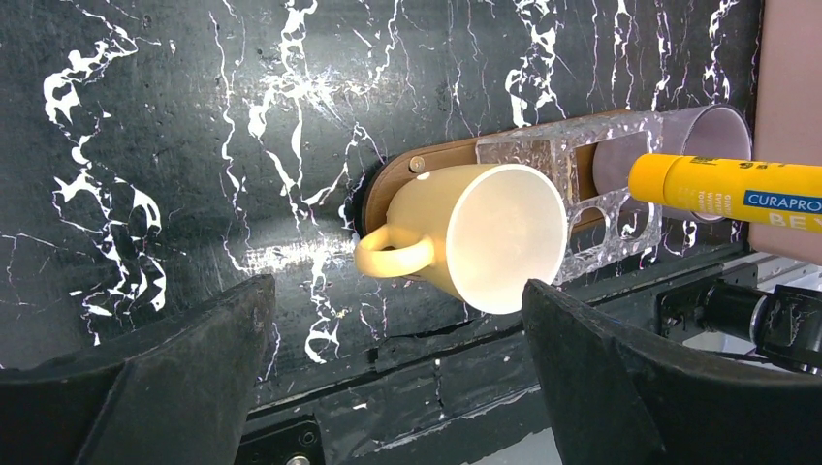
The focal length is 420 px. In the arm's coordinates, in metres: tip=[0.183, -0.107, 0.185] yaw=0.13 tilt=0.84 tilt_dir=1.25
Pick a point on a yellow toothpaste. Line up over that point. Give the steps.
Yellow toothpaste: pixel (766, 193)
Going straight down, the gripper lands at: (295, 230)
Gap right in the image ≈ 0.171 m
Gap up in the image ≈ 0.032 m
Image right, in the arm's axes = (cos(yaw), sin(yaw)) = (cos(0.13), sin(0.13)) = (0.992, 0.130)
Image up, in the arm's axes = (-sin(yaw), cos(yaw)) = (-0.130, 0.992)
Move = gap right × image right + gap up × image up = 0.171 × (0.992, 0.130) + 0.032 × (-0.130, 0.992) = (0.165, 0.054) m
Target = tip + move = (0.183, -0.107) + (0.165, 0.054) = (0.348, -0.053) m
Length of the move = √(0.165² + 0.054²) = 0.174 m
Lined up to begin with (within 0.02 m)? 0.174 ≥ 0.02, so no
